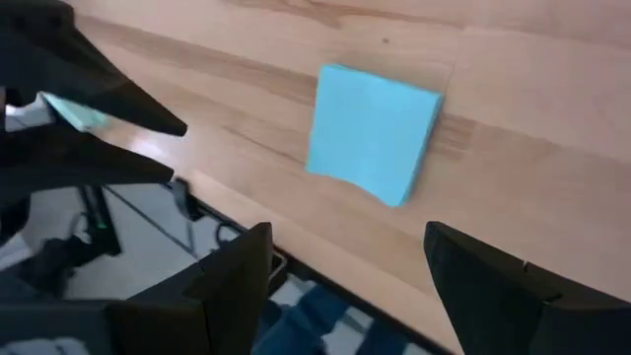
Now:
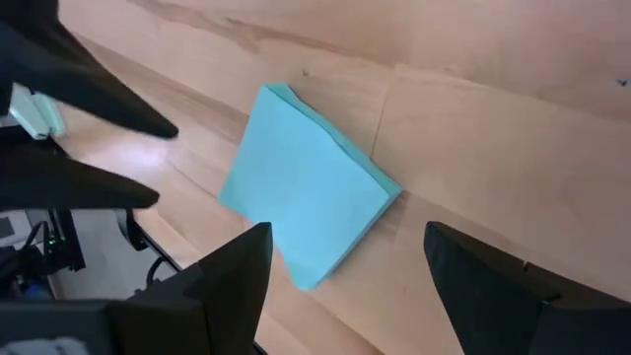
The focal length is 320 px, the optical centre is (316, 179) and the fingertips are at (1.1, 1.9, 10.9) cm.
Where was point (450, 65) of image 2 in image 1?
[514, 23]
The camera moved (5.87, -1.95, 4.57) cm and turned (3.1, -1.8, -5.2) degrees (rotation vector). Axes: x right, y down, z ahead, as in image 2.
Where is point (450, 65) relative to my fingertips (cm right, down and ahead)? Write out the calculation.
In image 1: (514, 23)
Lens distortion: small
With the camera's turn undone = (514, 23) rotated by (-3.1, 1.8, 5.2) degrees = (536, 60)
Shift in x = 536 - 450 = 86 px
Pixels from centre = 536 - 316 = 220 px
Depth = (focal length × move right - pixels from centre × move ahead) / shift = (320 × 5.87 - 220 × 4.57) / 86 = (1878.4 - 1005.4) / 86 = 873 / 86 = 10.2 cm
Right of the camera = (x - centre x) × depth / focal length = (450 - 316) × 10.2 / 320 = 4.3 cm
Down from the camera = (y - centre y) × depth / focal length = (65 - 179) × 10.2 / 320 = -3.6 cm
From the fingertips = (right, down, depth) - fingertips = (4.3, -3.6, 10.2) - (1.1, 1.9, 10.9) = (3.2, -5.5, -0.7) cm
Would the fingertips close on that exact spot? no
